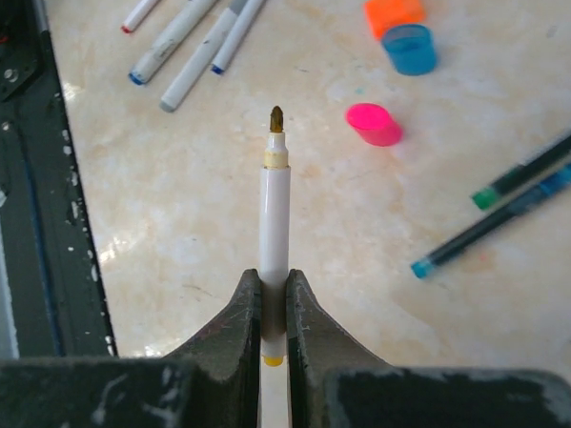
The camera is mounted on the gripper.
width of the pink cap near (x=368, y=117), in inches?
approximately 0.7 in

From this vantage point, how far off is the orange block, in inches?
approximately 9.5 in

Report the point-to-point distance between the pink cap near (x=368, y=117) and the orange block near (x=394, y=10). (Unit: inches)
approximately 2.9 in

